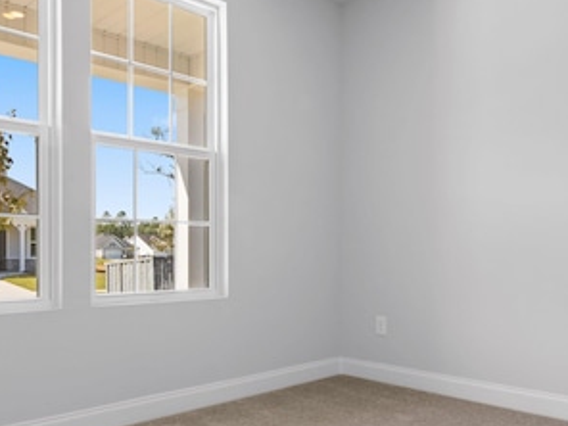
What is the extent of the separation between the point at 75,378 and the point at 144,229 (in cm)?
89

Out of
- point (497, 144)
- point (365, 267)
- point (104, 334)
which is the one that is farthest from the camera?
point (365, 267)

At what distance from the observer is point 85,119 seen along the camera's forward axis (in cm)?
312

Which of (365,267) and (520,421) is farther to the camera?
(365,267)

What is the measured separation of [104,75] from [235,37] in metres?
0.91

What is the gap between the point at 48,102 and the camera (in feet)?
9.97

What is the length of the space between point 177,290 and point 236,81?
1313 mm

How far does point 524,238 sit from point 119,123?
7.60ft

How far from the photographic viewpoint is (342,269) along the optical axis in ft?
14.8

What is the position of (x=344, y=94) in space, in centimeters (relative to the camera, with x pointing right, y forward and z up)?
(43, 455, 84)

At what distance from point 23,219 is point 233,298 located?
1324mm

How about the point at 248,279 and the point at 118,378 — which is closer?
the point at 118,378

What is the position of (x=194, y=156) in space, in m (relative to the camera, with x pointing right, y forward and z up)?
(-0.52, 3.75, 0.33)

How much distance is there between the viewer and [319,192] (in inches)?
172

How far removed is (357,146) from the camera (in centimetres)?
444

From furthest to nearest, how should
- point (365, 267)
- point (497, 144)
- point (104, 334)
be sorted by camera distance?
point (365, 267)
point (497, 144)
point (104, 334)

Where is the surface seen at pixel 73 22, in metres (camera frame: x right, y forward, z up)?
(-1.01, 3.09, 0.91)

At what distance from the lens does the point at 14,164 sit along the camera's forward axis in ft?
9.71

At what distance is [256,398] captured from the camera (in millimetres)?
3761

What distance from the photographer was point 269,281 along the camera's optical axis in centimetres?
403

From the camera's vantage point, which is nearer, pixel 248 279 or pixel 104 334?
pixel 104 334

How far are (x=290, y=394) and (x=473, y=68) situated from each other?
7.43 ft

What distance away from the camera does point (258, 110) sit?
4.00m
